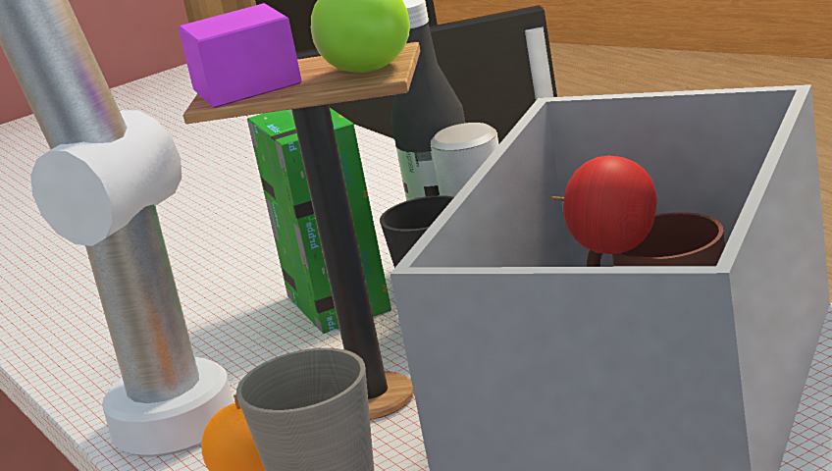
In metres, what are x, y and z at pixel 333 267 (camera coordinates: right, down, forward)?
(-0.058, 0.022, 1.104)

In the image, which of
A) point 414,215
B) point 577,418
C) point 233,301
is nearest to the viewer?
point 577,418

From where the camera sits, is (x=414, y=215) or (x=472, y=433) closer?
(x=472, y=433)

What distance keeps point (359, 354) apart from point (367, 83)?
212mm

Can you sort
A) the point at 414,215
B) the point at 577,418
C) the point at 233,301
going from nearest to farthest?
the point at 577,418 → the point at 414,215 → the point at 233,301

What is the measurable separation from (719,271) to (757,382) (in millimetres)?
98

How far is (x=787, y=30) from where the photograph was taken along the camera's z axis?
462.1 centimetres

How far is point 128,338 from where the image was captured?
3.669 feet

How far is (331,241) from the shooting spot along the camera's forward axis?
109.6 centimetres

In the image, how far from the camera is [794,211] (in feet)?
3.40

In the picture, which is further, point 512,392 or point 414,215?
point 414,215

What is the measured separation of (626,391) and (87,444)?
0.45 meters

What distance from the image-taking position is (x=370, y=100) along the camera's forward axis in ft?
7.94

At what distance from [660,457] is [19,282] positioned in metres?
0.78

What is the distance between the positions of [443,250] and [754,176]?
0.28 meters

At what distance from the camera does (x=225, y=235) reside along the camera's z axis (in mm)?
1516

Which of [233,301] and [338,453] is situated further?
[233,301]

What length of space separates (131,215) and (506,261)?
0.26m

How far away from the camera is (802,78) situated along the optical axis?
14.607 ft

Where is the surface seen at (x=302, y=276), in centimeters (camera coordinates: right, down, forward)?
(-9.1, 3.3, 127.8)

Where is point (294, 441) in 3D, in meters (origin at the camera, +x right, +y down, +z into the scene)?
(-0.072, 0.121, 0.938)

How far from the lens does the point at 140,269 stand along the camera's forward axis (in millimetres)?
1100

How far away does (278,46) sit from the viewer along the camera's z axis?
1.03m
